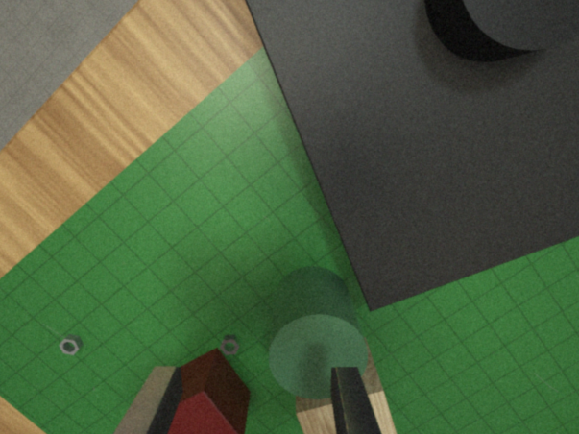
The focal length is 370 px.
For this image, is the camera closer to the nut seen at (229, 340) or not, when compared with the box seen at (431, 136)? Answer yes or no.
No.

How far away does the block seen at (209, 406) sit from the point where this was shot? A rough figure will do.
That's 18 cm.

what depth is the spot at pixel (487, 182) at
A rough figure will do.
Maybe 16 cm.

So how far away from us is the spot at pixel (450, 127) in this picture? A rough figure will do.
Depth: 15 cm.

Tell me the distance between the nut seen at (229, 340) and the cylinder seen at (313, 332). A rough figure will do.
My estimate is 7 cm.

